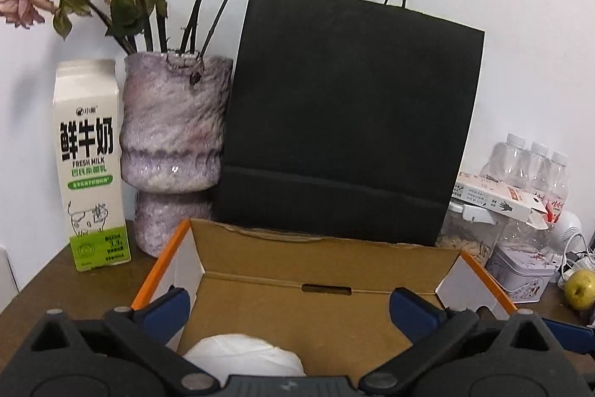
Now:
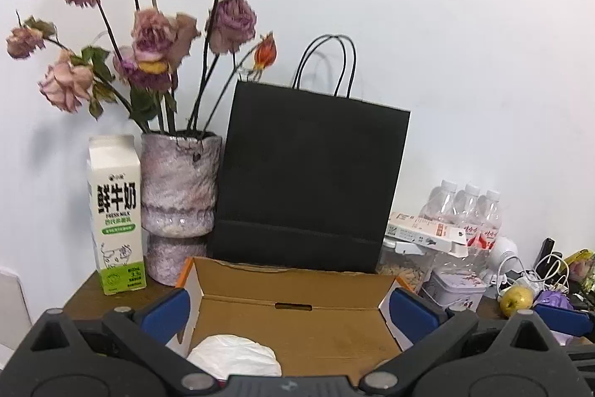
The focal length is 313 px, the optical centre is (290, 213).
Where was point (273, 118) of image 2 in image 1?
[303, 27]
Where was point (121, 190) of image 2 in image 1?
[92, 128]
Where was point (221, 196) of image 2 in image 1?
[231, 136]
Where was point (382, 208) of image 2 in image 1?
[449, 159]
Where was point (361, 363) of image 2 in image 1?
hidden
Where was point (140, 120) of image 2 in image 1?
[122, 36]
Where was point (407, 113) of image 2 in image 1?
[481, 33]
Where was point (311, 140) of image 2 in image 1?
[357, 58]
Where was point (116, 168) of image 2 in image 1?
[86, 99]
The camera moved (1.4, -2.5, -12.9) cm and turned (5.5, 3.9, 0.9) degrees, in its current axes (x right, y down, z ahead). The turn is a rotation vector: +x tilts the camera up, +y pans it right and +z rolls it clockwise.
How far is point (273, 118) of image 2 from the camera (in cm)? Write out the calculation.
In image 1: (303, 27)
Lens distortion: too large to triangulate
Estimated depth ~ 40.8 cm
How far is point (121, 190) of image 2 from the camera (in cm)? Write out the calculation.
In image 1: (92, 128)
Lens distortion: too large to triangulate
Estimated depth ~ 37.8 cm
